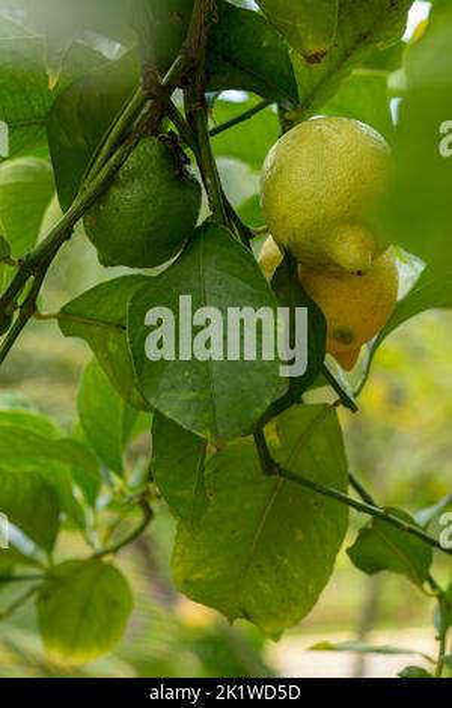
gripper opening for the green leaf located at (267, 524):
8.0cm.
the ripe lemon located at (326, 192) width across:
7.0cm.
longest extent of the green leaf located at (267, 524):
13.5cm.
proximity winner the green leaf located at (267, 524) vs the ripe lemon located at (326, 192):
The ripe lemon.
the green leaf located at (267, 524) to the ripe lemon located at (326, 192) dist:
24.0cm.
